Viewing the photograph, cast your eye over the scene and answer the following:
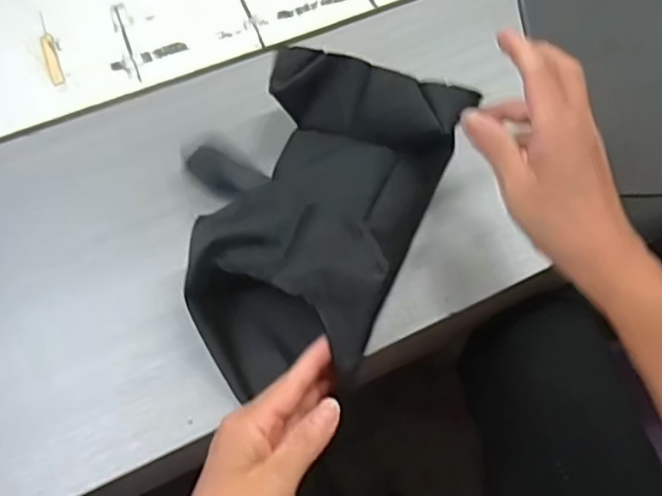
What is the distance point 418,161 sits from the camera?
1.497ft

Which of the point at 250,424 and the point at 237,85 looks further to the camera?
the point at 237,85

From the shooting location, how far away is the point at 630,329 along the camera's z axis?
0.353 m

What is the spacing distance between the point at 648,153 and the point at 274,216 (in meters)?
0.344

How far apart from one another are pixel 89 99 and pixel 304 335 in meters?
0.286

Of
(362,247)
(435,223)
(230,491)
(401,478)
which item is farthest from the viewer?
(401,478)

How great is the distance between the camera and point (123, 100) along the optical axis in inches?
21.09

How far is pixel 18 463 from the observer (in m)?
0.418

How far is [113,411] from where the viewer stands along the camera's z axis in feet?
1.425

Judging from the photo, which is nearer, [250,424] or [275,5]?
[250,424]

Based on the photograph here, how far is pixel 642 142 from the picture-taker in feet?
1.815

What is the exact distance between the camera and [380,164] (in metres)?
0.444

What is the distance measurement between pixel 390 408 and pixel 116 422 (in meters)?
0.743

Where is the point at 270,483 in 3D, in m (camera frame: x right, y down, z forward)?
(-0.034, 0.130, 0.339)

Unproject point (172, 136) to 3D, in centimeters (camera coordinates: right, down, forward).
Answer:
(-13.0, -9.1, 49.9)

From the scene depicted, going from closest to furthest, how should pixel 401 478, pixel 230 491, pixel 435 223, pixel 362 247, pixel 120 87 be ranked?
pixel 230 491 < pixel 362 247 < pixel 435 223 < pixel 120 87 < pixel 401 478

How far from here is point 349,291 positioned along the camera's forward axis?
1.329 ft

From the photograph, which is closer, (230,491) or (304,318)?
(230,491)

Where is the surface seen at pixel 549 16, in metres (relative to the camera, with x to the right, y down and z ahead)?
(0.201, -0.215, 0.580)

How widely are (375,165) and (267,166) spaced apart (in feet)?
0.309

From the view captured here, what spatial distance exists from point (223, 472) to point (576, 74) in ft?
1.039

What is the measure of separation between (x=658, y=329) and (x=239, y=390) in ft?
0.876

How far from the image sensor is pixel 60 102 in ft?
1.749
